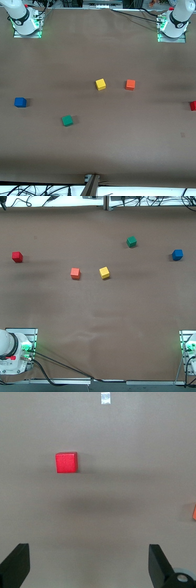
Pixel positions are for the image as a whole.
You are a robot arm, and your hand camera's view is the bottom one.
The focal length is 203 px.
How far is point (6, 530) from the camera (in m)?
0.612
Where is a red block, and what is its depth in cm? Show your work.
Location: (66, 462)
Opposite edges: (66, 452), (67, 473)
Apparent size = √((67 - 66)² + (473 - 452)²) = 21 px
True size ≈ 5.4 cm
Distance = focal length × true size / apparent size = 203 × 5.4 / 21 = 52.2 cm
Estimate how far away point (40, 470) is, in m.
0.573
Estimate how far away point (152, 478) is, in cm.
57.6
